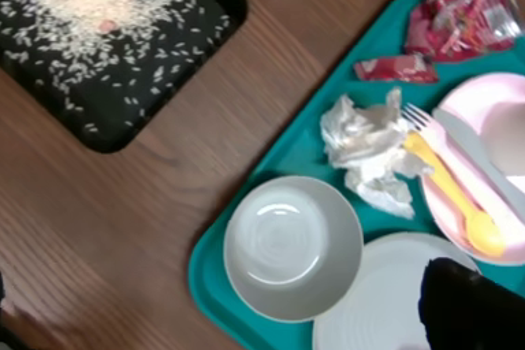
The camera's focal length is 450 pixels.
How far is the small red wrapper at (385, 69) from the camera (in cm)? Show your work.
Physical size ≈ 8.0 cm
Edge pixels: (354, 69), (434, 69)
Size in pixels = 434 − 354 = 80 px
Distance from the camera = focal length × physical size ÷ size in pixels = 450 × 8.0 ÷ 80 = 45.0 cm
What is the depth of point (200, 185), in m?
0.406
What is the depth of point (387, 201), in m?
0.380
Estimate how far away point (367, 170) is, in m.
0.388
